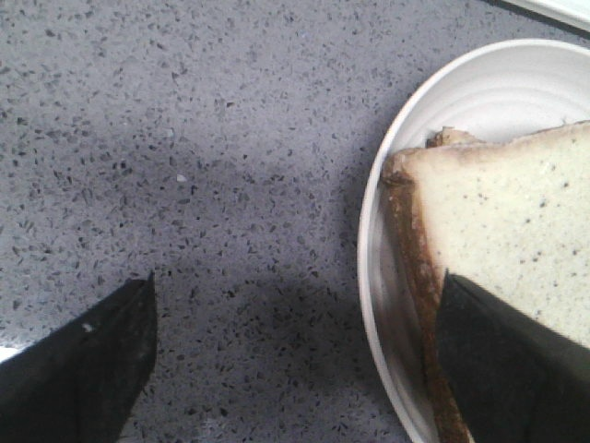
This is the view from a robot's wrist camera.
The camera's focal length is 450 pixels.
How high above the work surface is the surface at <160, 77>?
about 0.0 centimeters
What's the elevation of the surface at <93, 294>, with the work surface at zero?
about 0.0 centimeters
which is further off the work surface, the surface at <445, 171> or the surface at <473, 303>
the surface at <473, 303>
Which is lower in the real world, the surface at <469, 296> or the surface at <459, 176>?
the surface at <459, 176>
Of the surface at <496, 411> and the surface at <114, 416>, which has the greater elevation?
the surface at <496, 411>
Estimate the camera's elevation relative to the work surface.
about 16.6 centimeters
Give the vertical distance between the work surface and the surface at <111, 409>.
about 7.0 centimeters
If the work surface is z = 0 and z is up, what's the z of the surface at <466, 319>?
about 8.5 centimeters
